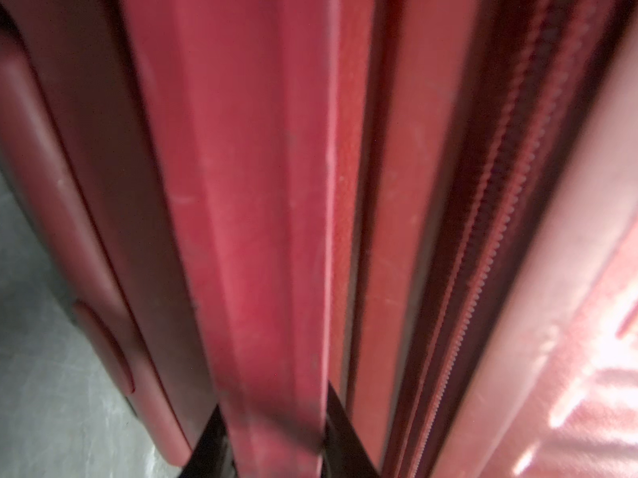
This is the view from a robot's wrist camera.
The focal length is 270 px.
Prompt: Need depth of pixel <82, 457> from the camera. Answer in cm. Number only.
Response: 9.4

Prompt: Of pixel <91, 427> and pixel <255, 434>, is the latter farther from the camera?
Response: No

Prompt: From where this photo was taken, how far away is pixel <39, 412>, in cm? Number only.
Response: 7.8

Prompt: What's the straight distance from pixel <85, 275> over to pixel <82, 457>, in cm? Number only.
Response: 8.3

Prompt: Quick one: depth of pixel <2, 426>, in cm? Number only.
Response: 6.7

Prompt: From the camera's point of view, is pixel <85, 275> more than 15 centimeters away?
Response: No

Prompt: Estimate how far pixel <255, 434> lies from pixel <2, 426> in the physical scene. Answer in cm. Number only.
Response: 8.3

